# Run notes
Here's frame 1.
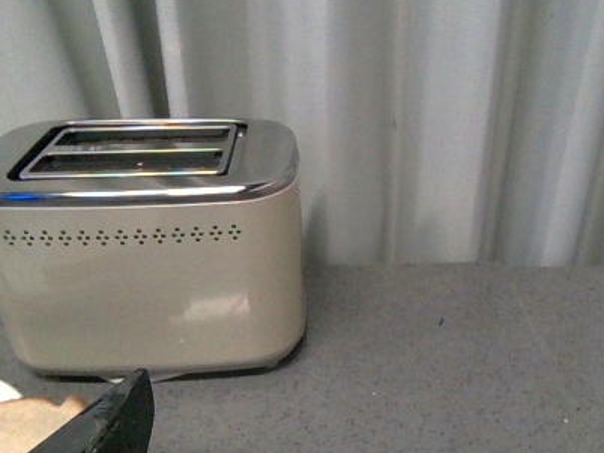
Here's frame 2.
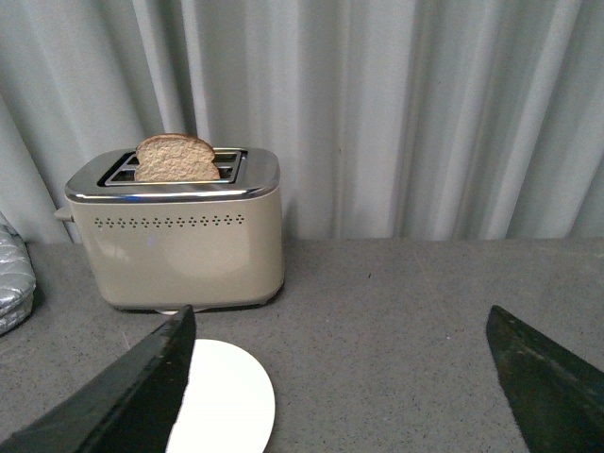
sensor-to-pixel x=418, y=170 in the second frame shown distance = 65.5 cm
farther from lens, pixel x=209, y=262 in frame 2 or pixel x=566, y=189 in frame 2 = pixel x=566, y=189 in frame 2
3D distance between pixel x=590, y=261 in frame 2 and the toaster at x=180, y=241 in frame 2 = 64.4 cm
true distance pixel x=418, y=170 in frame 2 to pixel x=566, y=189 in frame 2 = 25.3 cm
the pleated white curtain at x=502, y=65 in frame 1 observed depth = 56.4 cm
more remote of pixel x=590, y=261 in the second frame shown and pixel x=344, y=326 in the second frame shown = pixel x=590, y=261 in the second frame shown
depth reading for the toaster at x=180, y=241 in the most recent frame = 44.3 cm
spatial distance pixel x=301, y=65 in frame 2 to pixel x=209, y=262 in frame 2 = 30.5 cm
